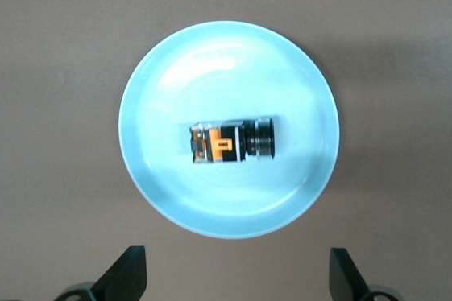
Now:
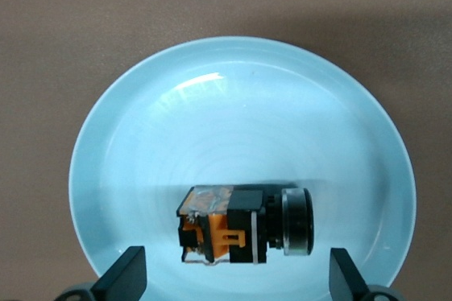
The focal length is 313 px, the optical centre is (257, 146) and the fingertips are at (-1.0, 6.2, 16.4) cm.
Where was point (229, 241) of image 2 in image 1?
[222, 147]
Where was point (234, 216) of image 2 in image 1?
[225, 130]
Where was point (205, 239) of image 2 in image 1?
[207, 146]
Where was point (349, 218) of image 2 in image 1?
[301, 141]
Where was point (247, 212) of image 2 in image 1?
[233, 127]
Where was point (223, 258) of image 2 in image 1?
[218, 159]
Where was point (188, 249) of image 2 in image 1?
[196, 154]
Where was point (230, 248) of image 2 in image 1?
[223, 152]
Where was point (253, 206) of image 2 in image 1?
[236, 124]
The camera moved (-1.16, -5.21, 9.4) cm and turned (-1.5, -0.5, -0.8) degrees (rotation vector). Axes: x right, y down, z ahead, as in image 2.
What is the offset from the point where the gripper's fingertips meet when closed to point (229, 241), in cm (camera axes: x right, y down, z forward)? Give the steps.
Same point in image 1: (222, 147)
Lens distortion: small
Corrected for the turn = (222, 147) rotated by (1.5, 0.5, 0.8) degrees = (225, 138)
Disparity in y = 138 - 241 = -103 px
Pixels from centre = 138 - 146 = -8 px
Depth = (focal length * move down - pixels from centre * move ahead) / disparity = (313 * (-5.21) - (-8) * 9.4) / (-103) = (-1630.73 - (-75.2)) / (-103) = -1555.53 / (-103) = 15.1 cm
Right of the camera = (x - centre x) * depth / focal length = (229 - 257) * 15.1 / 313 = -1.4 cm
Down from the camera = (y - centre y) * depth / focal length = (241 - 146) * 15.1 / 313 = 4.6 cm
From the fingertips = (right, down, depth) - fingertips = (-1.4, 4.6, 15.1) - (-1.0, 6.2, 16.4) = (-0.4, -1.6, -1.3) cm
Between the fingers? maybe
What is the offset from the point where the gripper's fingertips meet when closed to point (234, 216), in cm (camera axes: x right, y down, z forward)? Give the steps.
Same point in image 1: (225, 130)
Lens distortion: small
Corrected for the turn = (225, 130) rotated by (1.5, 0.5, 0.8) degrees = (228, 121)
Disparity in y = 121 - 216 = -95 px
Pixels from centre = 121 - 146 = -25 px
Depth = (focal length * move down - pixels from centre * move ahead) / disparity = (313 * (-5.21) - (-25) * 9.4) / (-95) = (-1630.73 - (-235)) / (-95) = -1395.73 / (-95) = 14.7 cm
Right of the camera = (x - centre x) * depth / focal length = (234 - 257) * 14.7 / 313 = -1.1 cm
Down from the camera = (y - centre y) * depth / focal length = (216 - 146) * 14.7 / 313 = 3.3 cm
From the fingertips = (right, down, depth) - fingertips = (-1.1, 3.3, 14.7) - (-1.0, 6.2, 16.4) = (-0.1, -2.9, -1.7) cm
Between the fingers? no
